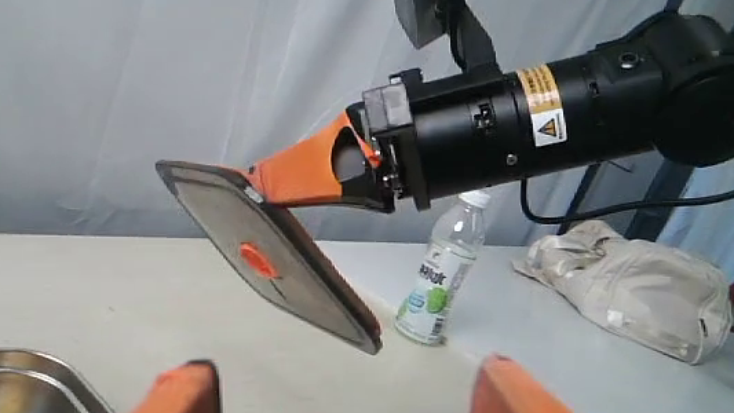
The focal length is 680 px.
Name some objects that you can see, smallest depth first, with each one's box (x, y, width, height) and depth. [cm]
- clear plastic bottle: [395, 190, 95, 156], 89.0 cm
- beige cloth bag: [514, 220, 219, 143], 135.1 cm

